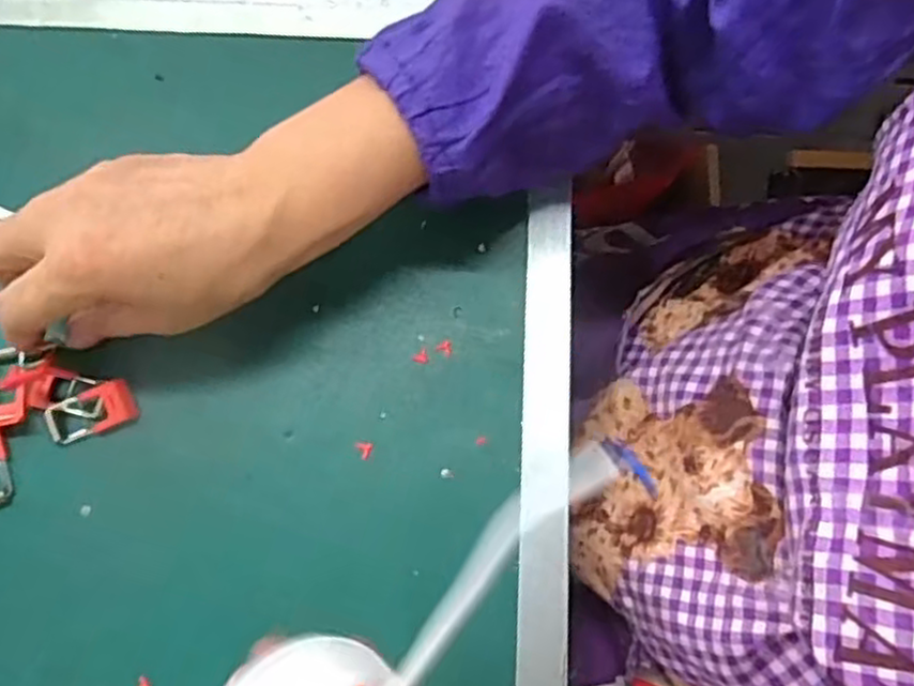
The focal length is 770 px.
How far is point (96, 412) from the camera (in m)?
0.330
